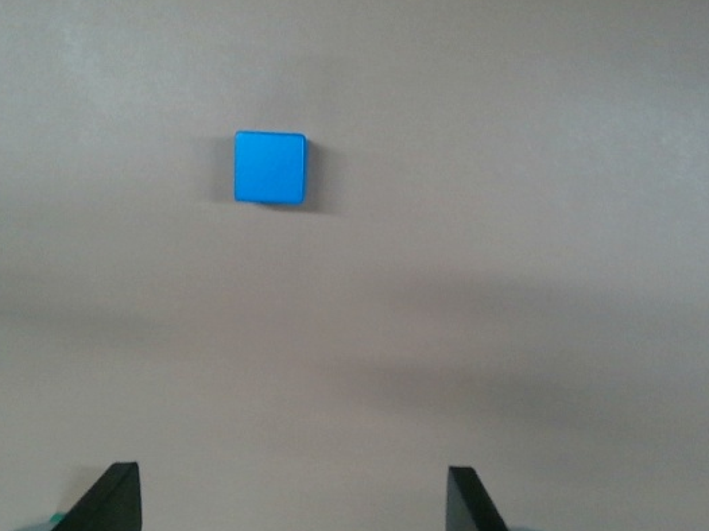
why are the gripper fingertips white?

They aren't white, they're black.

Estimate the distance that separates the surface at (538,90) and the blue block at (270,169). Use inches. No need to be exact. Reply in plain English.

Roughly 9 in.

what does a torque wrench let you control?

How tightly a fastener is turned

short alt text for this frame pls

Blue cube on a plain surface, seen past two black gripper fingers

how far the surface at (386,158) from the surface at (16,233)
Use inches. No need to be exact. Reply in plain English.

They're about 12 in apart.

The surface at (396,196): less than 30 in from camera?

Yes

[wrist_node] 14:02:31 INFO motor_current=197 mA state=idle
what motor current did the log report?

197 mA

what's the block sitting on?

It's resting on a plain greyish-beige surface.

